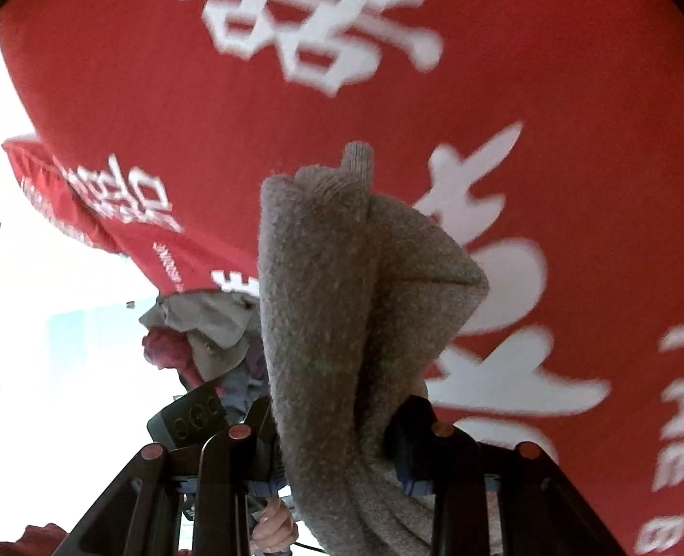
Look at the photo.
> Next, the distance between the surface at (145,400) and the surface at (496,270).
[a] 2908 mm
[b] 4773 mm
a
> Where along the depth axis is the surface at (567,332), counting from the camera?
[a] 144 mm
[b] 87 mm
a
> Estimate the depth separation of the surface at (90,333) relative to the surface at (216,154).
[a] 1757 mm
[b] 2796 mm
a
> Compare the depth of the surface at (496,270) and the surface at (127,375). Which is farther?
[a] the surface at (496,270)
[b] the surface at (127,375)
b
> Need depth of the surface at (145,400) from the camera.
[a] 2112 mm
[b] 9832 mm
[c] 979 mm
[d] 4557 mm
a
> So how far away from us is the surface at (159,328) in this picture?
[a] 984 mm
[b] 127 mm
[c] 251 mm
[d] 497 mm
a
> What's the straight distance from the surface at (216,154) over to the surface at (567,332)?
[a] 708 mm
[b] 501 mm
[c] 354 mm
c
